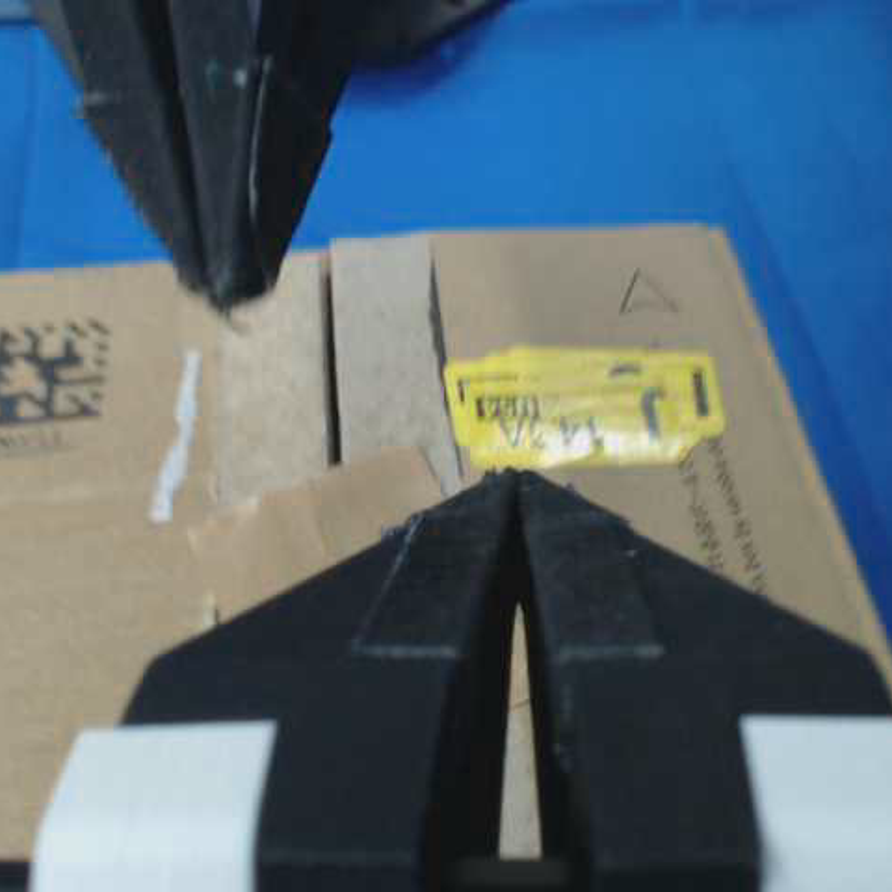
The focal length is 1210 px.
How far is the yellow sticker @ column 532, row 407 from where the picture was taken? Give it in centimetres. roughly 26.1 centimetres
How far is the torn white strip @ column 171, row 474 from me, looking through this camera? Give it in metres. roughly 0.248 metres
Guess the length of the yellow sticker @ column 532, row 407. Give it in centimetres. roughly 6.0 centimetres
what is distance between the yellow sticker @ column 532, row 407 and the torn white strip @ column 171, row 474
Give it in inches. roughly 3.0 inches
